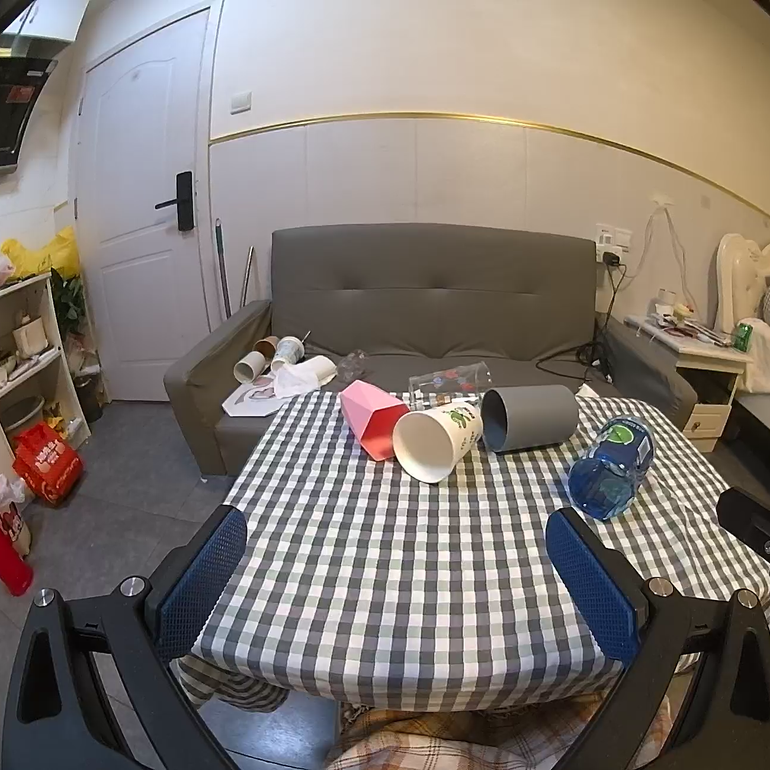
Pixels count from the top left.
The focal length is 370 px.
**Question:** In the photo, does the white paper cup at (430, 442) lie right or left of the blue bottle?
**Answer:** left

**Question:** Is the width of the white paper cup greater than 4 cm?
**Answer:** yes

